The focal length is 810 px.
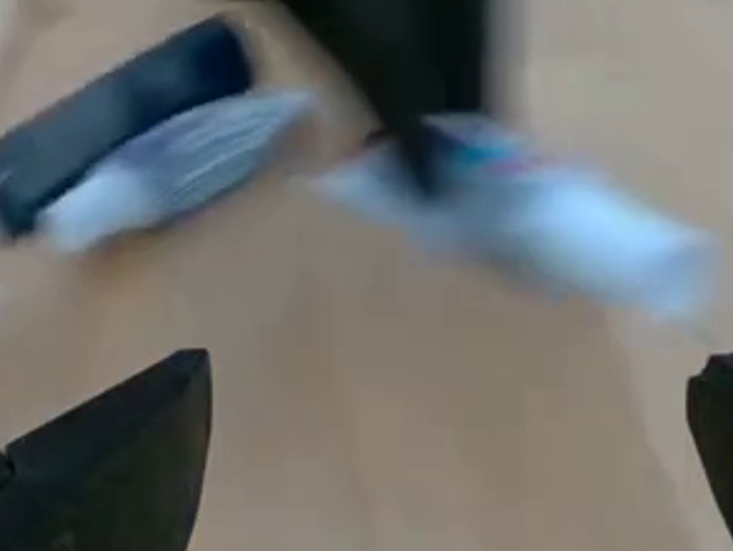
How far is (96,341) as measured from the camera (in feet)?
0.711

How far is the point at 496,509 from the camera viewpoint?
7.24 inches

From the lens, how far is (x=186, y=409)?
3.76 inches

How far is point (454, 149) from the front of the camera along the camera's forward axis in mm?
157

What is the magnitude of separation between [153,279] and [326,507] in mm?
86

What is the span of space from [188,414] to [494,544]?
10.5 centimetres

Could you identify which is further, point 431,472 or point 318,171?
point 318,171

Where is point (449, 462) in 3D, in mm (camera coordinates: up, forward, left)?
(-43, 192, -19)

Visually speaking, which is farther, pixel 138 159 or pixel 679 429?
pixel 138 159

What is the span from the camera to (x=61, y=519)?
2.64 inches

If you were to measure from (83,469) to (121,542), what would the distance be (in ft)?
0.038

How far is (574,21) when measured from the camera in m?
0.325

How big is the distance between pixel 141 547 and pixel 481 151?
0.315 ft

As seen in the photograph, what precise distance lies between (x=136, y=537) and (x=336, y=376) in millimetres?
127

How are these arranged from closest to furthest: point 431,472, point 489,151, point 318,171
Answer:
point 489,151
point 431,472
point 318,171

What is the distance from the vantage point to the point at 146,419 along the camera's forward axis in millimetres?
84

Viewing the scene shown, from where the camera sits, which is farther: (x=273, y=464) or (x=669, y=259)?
(x=273, y=464)

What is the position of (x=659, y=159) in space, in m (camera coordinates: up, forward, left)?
(0.038, 0.266, -0.096)

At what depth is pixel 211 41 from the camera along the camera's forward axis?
0.864 feet

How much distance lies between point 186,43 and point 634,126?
15.4 cm

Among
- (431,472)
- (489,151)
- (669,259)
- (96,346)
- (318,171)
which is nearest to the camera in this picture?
(669,259)

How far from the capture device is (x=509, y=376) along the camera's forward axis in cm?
20.8

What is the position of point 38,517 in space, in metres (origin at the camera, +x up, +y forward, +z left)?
(-0.019, 0.064, 0.026)
